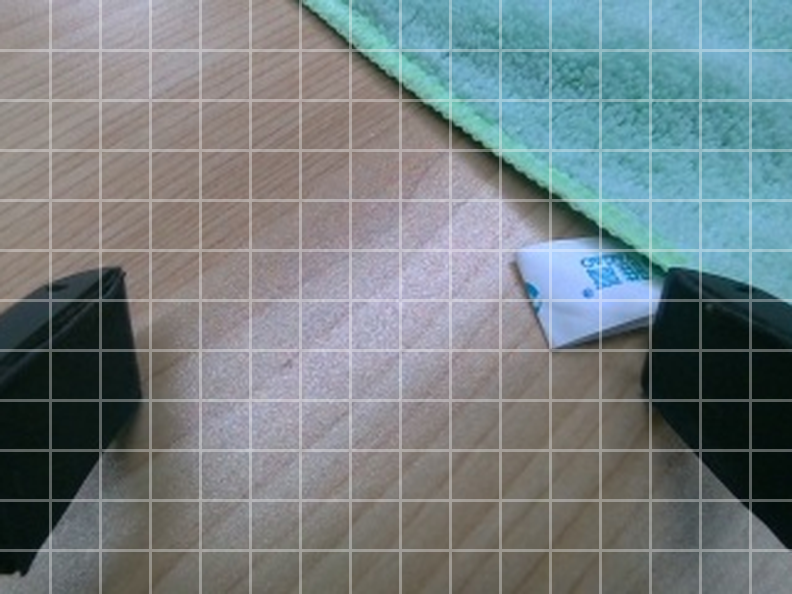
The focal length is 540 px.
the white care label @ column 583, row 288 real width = 0.024 meters.
